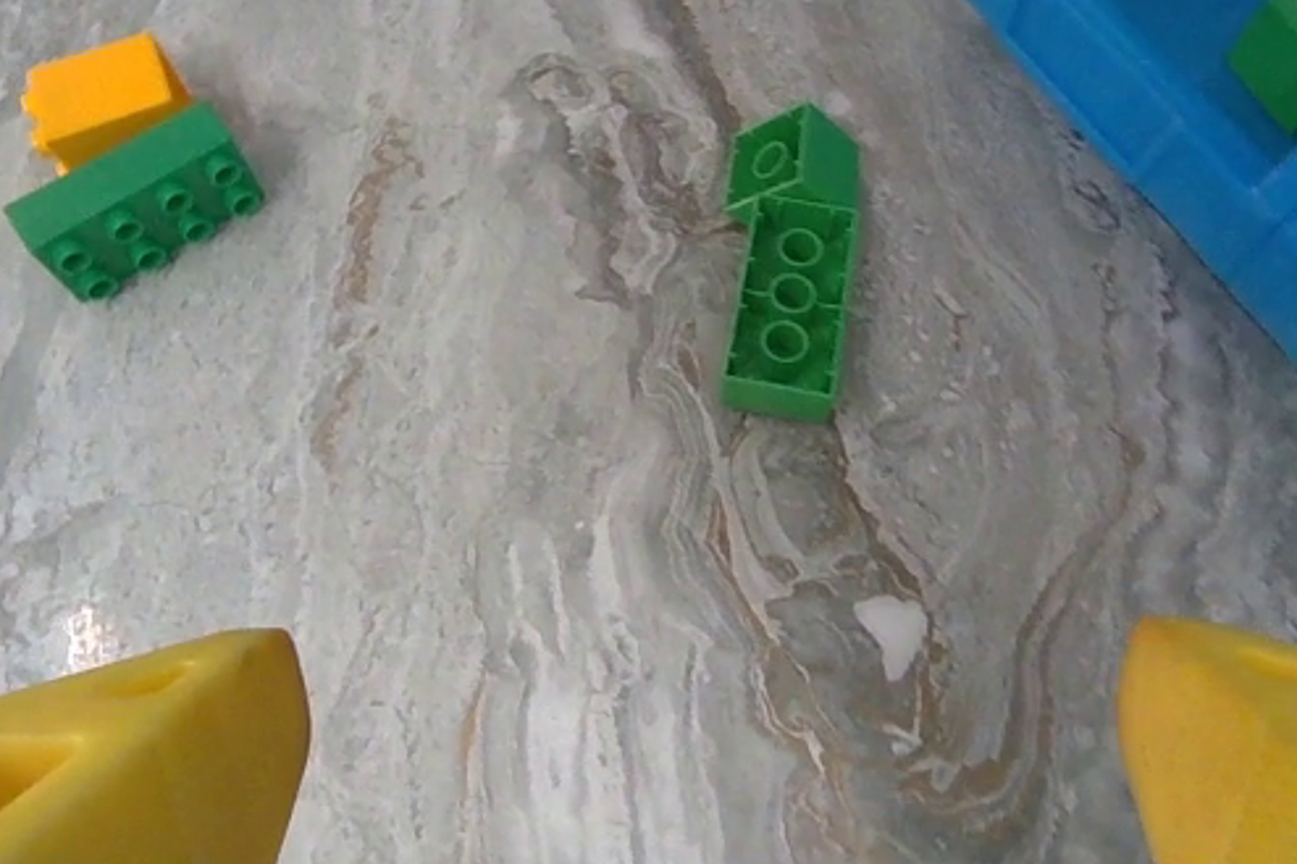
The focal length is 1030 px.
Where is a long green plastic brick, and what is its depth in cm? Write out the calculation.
Position in the image: (111, 219)
Endpoints: (108, 154), (167, 262)
Span in pixels = sqrt((167 - 108)^2 + (262 - 154)^2) = 123 px
Real span ≈ 3.6 cm
Depth = focal length * real span / span in pixels = 1030 * 3.6 / 123 = 30.1 cm
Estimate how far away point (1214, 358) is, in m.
0.32
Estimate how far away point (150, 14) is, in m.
0.37
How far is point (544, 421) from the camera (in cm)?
29.9
